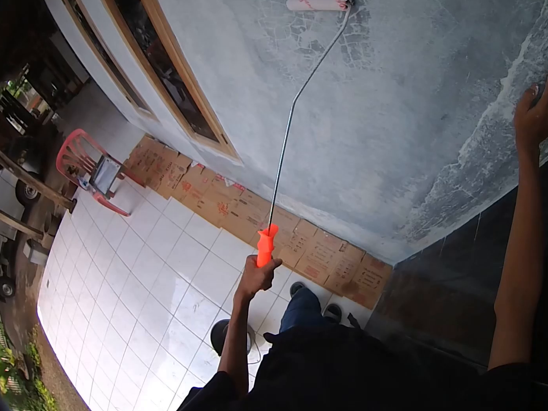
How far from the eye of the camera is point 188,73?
774 mm

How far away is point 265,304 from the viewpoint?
4.920 ft

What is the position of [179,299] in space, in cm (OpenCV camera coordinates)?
(-74.5, 69.9, 164.7)

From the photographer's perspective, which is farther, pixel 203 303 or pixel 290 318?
pixel 203 303

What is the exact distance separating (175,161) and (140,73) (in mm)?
1112

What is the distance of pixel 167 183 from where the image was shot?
2.02 m

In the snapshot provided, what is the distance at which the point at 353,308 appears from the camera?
4.482ft

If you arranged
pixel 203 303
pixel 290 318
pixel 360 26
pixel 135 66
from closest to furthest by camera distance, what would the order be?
pixel 360 26 → pixel 290 318 → pixel 135 66 → pixel 203 303

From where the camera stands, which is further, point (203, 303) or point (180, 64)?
point (203, 303)

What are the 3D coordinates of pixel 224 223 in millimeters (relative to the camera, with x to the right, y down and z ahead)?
(-378, 130, 1794)

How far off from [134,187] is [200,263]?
1132 millimetres

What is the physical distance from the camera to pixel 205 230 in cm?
181.4

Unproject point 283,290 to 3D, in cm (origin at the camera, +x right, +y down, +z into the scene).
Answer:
(5.0, 55.5, 151.7)

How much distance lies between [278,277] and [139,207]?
1.42 metres

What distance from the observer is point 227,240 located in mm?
1732

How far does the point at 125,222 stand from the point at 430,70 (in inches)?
94.93

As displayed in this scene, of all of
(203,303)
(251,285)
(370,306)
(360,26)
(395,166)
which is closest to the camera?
(360,26)

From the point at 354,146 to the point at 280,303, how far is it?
45.72 inches

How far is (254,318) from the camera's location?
58.27 inches

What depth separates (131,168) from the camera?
221.6cm

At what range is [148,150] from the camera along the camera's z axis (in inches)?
88.11

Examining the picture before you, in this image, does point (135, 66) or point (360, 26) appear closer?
point (360, 26)

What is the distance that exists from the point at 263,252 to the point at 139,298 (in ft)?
5.89
